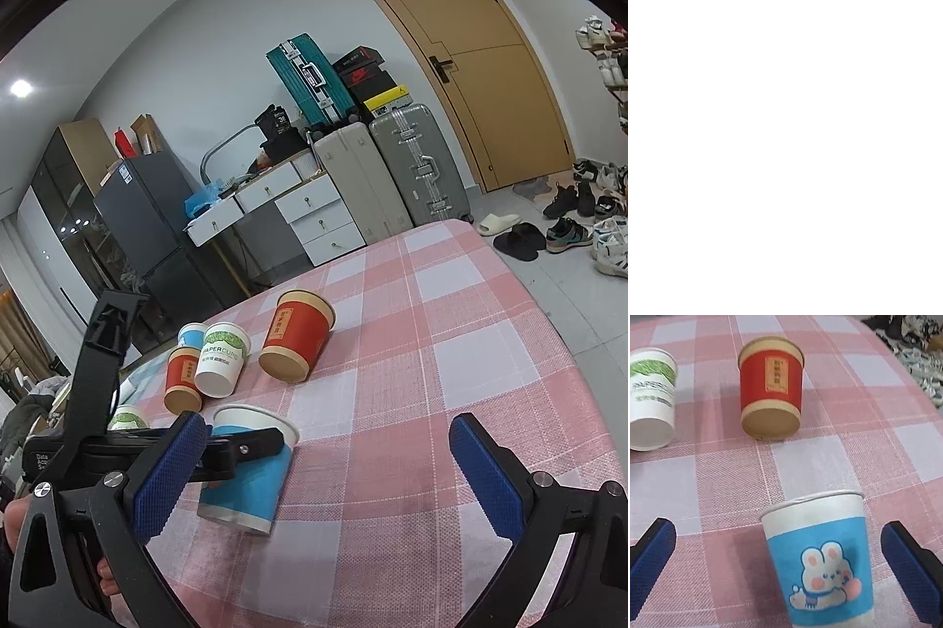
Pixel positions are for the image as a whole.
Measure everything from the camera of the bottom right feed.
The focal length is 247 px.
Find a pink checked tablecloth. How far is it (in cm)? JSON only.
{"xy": [712, 487], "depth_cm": 20.6}
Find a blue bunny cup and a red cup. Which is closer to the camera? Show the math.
Blue bunny cup: pixel (820, 559), depth ≈ 12.2 cm
Red cup: pixel (769, 391), depth ≈ 20.2 cm
Comparison: 12.2 < 20.2
Closer to the camera: blue bunny cup
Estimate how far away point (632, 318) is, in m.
1.306
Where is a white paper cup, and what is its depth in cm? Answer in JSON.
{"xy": [646, 398], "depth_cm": 18.7}
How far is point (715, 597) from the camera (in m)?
0.153
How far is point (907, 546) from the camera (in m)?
0.084
